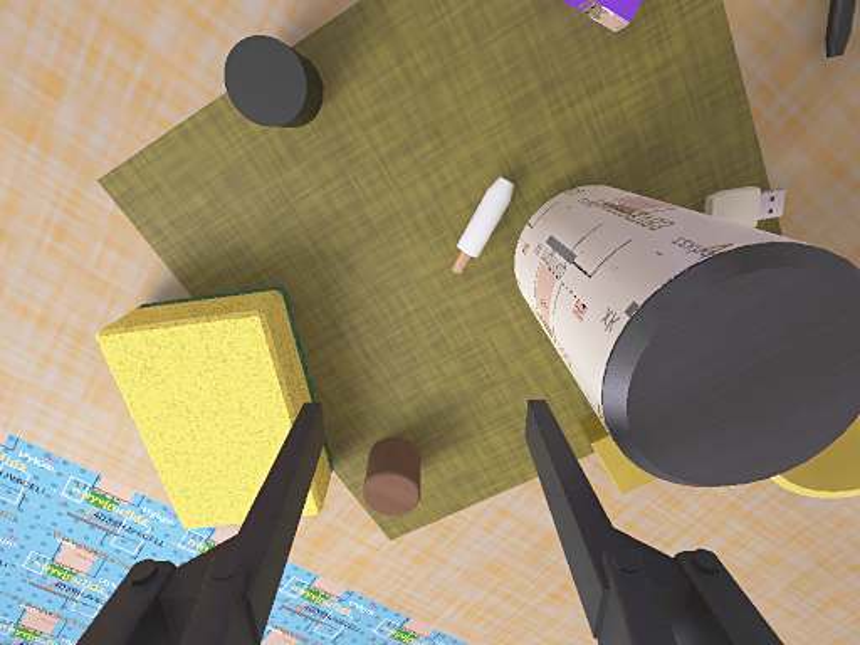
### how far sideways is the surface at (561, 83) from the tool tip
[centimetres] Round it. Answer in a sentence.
To be in line with the surface at (561, 83), the fingertips should slide 6 cm right.

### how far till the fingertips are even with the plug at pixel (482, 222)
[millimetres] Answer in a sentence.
The forward offset of the plug at pixel (482, 222) from the gripper's fingertips along the gripper's axis is 81 mm.

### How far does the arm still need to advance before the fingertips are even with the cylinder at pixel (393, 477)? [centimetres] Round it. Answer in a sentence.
The along-axis distance from the fingertips to the cylinder at pixel (393, 477) works out to 6 cm.

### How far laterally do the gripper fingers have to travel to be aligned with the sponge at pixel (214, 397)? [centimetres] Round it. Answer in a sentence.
The side-to-side move that centers the gripper on the sponge at pixel (214, 397) is 9 cm left.

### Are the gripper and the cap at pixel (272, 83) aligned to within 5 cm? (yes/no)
No

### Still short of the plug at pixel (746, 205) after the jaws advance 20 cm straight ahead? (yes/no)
No

